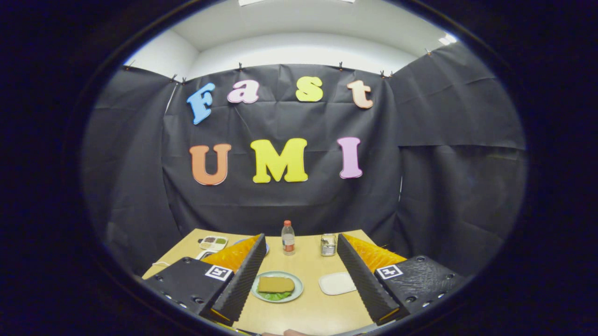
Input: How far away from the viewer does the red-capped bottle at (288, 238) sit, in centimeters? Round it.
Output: roughly 60 cm
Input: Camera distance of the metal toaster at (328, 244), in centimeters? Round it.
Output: roughly 63 cm
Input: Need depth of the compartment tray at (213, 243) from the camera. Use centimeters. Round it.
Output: roughly 62 cm
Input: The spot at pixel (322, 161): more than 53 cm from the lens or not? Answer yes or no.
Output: yes
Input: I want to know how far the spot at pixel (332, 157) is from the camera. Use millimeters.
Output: roughly 937 mm
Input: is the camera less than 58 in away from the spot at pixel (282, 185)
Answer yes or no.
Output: yes
